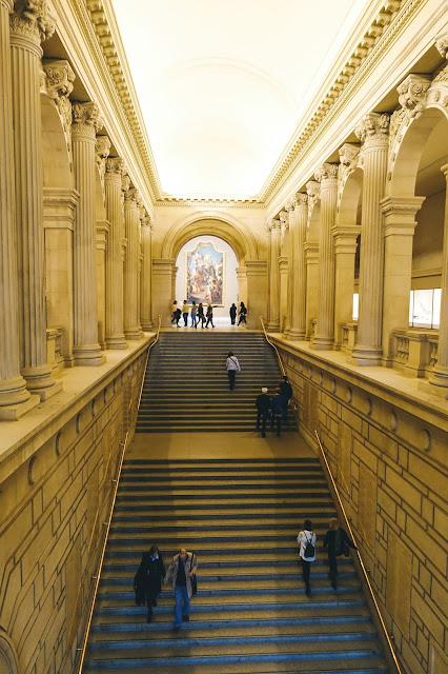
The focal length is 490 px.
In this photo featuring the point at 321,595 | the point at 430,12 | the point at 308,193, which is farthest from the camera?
the point at 308,193

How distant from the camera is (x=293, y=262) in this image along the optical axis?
16.6m

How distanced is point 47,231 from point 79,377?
2.79 metres

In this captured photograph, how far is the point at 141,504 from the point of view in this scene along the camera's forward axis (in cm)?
1018

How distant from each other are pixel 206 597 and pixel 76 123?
8864 mm

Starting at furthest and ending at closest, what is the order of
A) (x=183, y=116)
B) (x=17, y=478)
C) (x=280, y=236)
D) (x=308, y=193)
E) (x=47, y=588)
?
(x=280, y=236) > (x=183, y=116) > (x=308, y=193) > (x=47, y=588) > (x=17, y=478)

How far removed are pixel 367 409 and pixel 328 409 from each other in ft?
8.87

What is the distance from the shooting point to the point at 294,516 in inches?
396

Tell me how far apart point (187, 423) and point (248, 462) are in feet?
10.1

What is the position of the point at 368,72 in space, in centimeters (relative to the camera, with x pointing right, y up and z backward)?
(282, 516, -948)

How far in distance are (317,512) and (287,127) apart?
1298cm

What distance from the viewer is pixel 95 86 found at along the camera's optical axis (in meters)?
9.42

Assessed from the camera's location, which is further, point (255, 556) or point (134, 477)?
point (134, 477)

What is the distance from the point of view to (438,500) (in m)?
5.99

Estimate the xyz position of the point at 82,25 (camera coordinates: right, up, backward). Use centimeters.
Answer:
(-234, 514, -804)

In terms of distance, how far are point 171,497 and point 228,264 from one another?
24433 millimetres

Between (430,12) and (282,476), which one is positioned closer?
(430,12)

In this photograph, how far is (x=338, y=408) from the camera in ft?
33.9

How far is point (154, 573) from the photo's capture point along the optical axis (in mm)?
7609

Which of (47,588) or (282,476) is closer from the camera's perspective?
(47,588)

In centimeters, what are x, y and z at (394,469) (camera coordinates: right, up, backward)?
(258, -199, -732)

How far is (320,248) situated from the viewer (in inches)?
508

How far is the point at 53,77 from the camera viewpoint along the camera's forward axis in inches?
297
